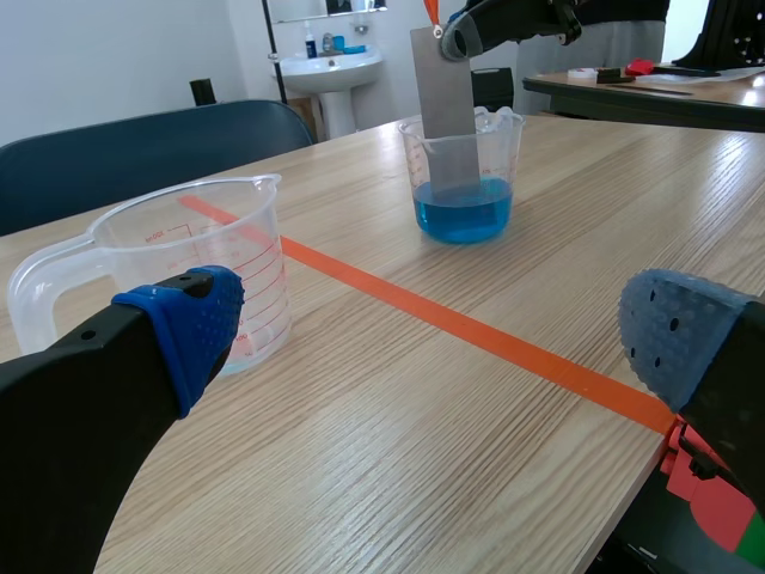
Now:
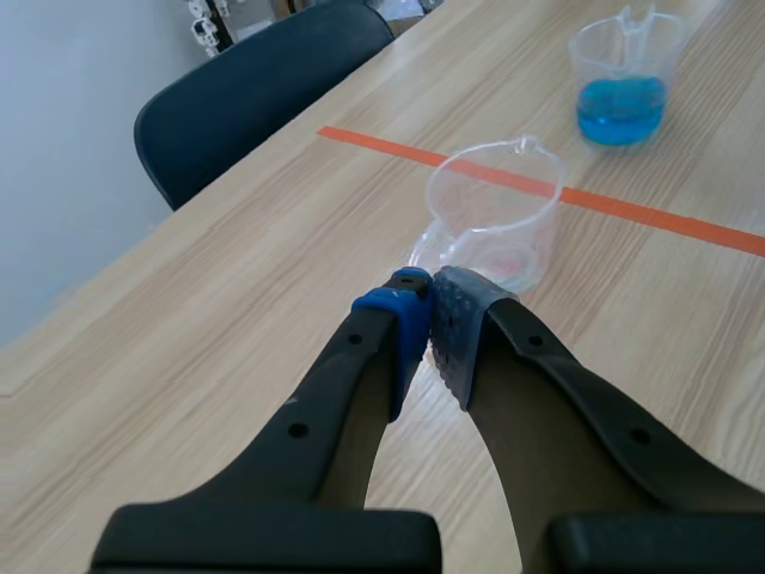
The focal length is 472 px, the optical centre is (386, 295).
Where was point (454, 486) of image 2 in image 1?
out of view
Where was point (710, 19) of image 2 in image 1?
[601, 162]
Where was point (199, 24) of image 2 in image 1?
hidden
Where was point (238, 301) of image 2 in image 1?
out of view
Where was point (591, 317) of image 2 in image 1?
[291, 426]
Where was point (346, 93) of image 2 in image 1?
[234, 173]
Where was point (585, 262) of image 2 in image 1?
[334, 356]
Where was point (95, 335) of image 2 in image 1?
out of view
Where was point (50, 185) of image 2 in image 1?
out of view
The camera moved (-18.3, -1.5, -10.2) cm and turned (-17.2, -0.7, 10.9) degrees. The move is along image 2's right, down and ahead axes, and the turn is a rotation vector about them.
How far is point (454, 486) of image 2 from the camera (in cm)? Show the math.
In image 1: out of view, so can't triangulate
Estimated depth ≈ 28.3 cm
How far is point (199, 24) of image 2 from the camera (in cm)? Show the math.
In image 1: hidden, so can't triangulate
Estimated depth ≈ 172.1 cm
